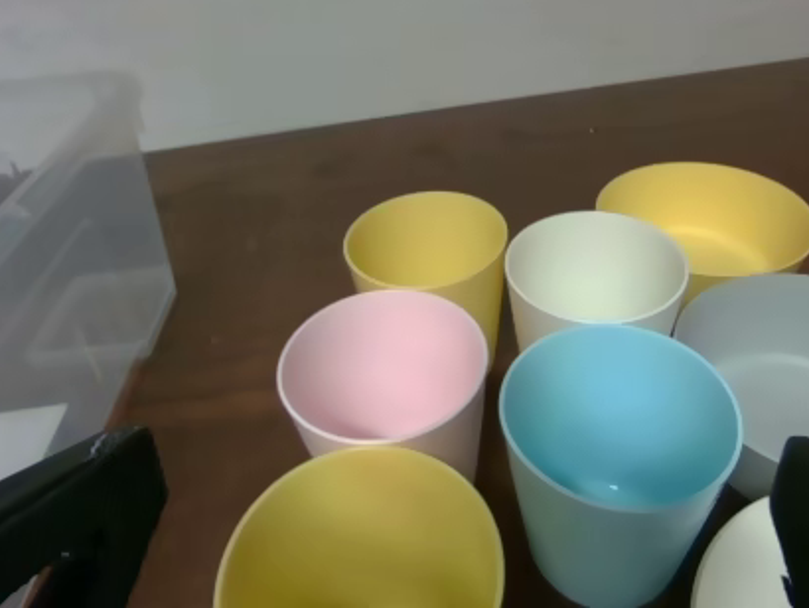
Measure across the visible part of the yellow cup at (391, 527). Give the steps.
Physical span ≈ 7.2 cm
Endpoints: (237, 527), (494, 527)
Span in pixels = 494 - 237 = 257 px
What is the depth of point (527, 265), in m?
0.296
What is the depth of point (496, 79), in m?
0.618
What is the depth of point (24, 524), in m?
0.071
